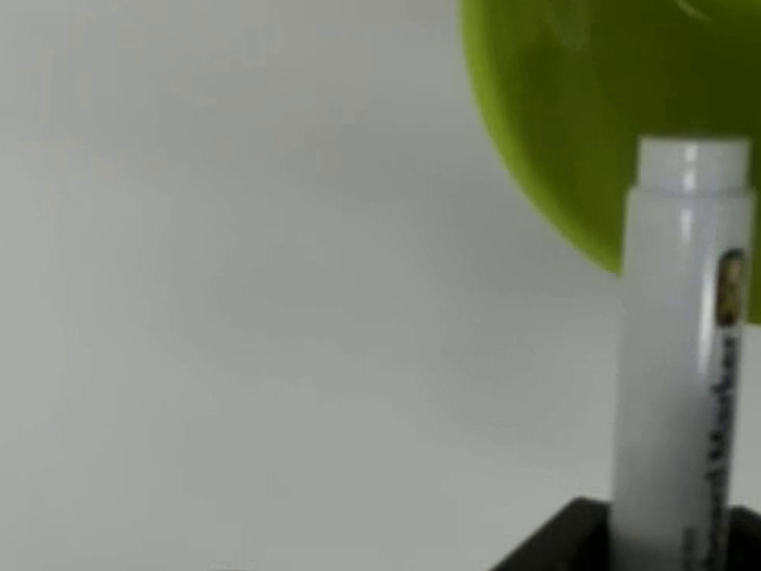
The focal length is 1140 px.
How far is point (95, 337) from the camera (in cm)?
35.0
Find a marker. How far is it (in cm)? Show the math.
Pixel: (677, 459)
Endpoints: (613, 463), (730, 470)
Size in pixels = √((730 - 613)² + (470 - 463)²) = 117 px
Real size ≈ 1.4 cm
Depth = focal length × real size / size in pixels = 1140 × 1.4 / 117 = 13.6 cm
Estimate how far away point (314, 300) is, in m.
0.32
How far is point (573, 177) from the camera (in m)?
0.16
